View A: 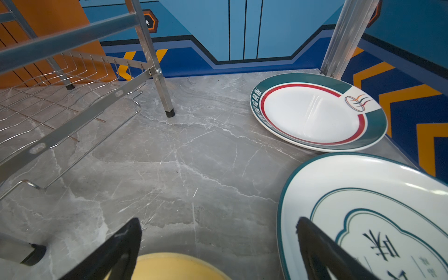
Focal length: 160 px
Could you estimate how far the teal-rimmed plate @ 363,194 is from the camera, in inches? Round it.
approximately 7 inches
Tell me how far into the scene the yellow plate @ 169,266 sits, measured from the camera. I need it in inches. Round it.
approximately 5 inches
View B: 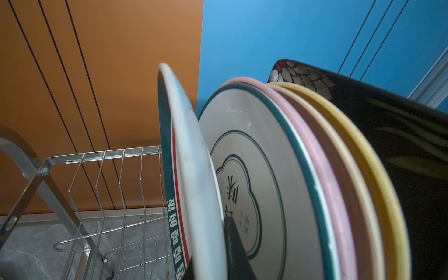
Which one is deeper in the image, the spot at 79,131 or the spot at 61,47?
the spot at 79,131
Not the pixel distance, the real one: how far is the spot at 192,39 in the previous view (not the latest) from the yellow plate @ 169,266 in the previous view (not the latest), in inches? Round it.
approximately 16 inches
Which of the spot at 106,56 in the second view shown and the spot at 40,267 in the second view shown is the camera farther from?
the spot at 40,267 in the second view shown
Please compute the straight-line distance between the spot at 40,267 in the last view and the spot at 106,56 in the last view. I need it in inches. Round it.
approximately 18 inches
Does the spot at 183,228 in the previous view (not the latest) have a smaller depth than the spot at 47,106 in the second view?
yes
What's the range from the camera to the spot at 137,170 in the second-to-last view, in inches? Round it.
approximately 9 inches
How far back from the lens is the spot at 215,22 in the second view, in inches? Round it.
approximately 11 inches
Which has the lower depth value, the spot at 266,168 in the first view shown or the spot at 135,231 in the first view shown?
the spot at 135,231 in the first view shown
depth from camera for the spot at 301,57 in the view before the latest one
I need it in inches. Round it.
approximately 16 inches
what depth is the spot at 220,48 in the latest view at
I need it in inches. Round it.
approximately 12 inches
